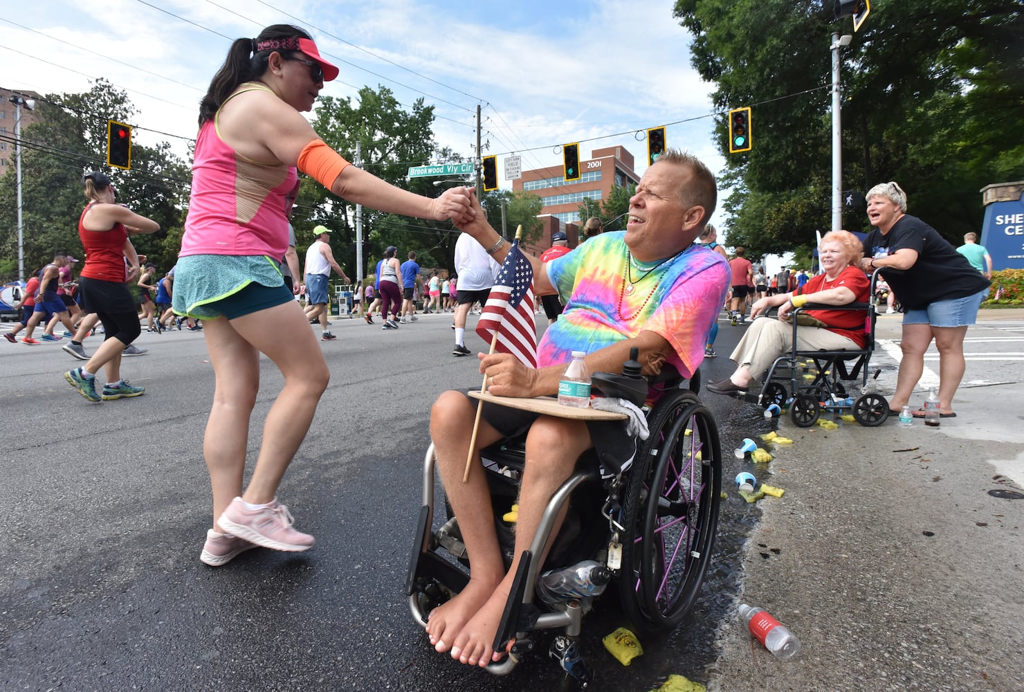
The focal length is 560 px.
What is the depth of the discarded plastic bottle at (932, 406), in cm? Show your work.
Endpoints: (931, 387), (931, 426)
Real size: about 29.3 cm
Apparent size = 426 - 387 = 39 px
Depth = focal length * real size / apparent size = 560 * 29.3 / 39 = 420.7 cm
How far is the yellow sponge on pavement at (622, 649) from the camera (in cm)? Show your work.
Endpoints: (607, 634), (629, 664)
Real size: about 10.8 cm
Apparent size = sqrt((629 - 607)^2 + (664 - 634)^2) = 37 px
Depth = focal length * real size / apparent size = 560 * 10.8 / 37 = 163.5 cm
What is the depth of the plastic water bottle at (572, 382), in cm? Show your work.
Endpoints: (578, 351), (572, 406)
Real size: about 16.2 cm
Apparent size = sqrt((578 - 572)^2 + (406 - 351)^2) = 55 px
Depth = focal length * real size / apparent size = 560 * 16.2 / 55 = 164.9 cm
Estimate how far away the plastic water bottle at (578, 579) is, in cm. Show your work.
Endpoints: (537, 588), (610, 574)
Real size: about 19.3 cm
Apparent size = sqrt((610 - 537)^2 + (588 - 574)^2) = 74 px
Depth = focal length * real size / apparent size = 560 * 19.3 / 74 = 146.1 cm
